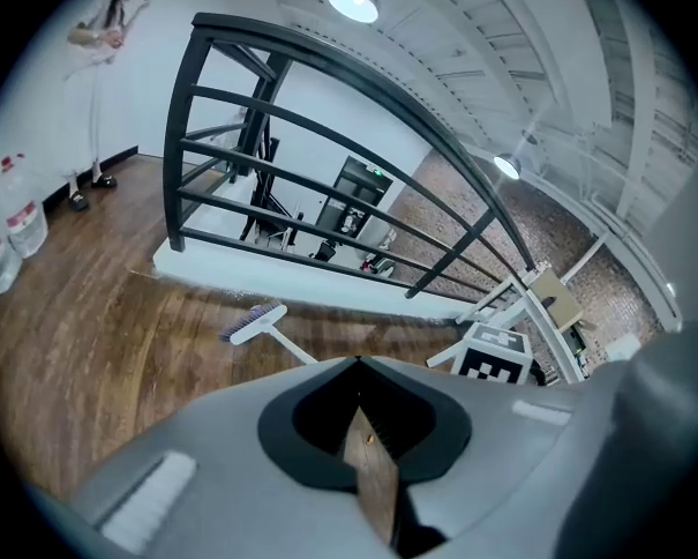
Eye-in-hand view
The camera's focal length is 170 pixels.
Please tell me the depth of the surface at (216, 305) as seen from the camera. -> 0.7 metres
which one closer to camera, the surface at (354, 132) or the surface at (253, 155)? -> The surface at (253, 155)
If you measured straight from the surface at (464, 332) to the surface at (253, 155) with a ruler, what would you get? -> 2.7 metres
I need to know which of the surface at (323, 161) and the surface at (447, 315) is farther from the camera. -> The surface at (323, 161)
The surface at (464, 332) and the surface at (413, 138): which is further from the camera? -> The surface at (413, 138)
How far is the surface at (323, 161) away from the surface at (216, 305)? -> 5.1 metres
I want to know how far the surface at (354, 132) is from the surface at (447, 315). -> 5.1 metres
